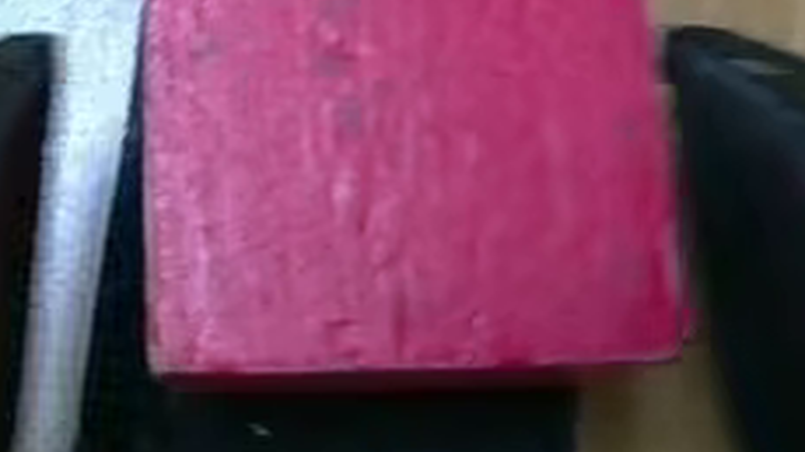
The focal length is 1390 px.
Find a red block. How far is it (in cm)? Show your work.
Location: (411, 183)
Edges: (145, 136), (663, 118)
Apparent span = √((663 − 145)² + (136 − 118)²) = 518 px
Physical span ≈ 4.0 cm
Distance from the camera = focal length × physical span ÷ apparent span = 1390 × 4.0 ÷ 518 = 10.7 cm
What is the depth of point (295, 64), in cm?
10.8
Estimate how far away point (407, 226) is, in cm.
10.4
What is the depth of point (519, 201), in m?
0.104
